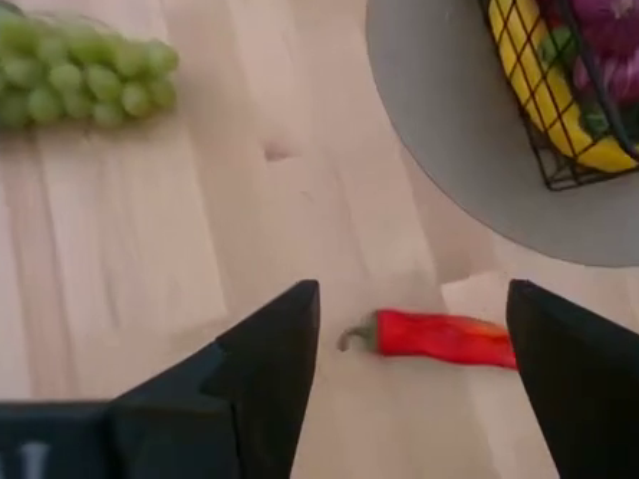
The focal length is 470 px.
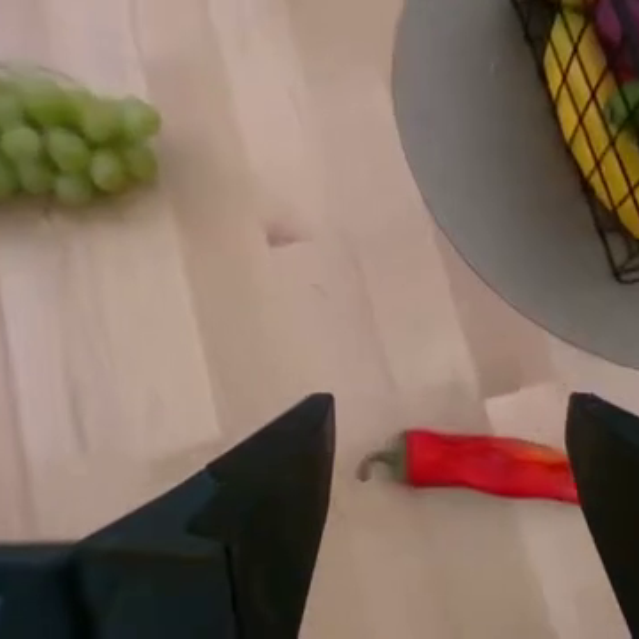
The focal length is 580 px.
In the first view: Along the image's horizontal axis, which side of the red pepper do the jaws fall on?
left
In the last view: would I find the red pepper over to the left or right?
right
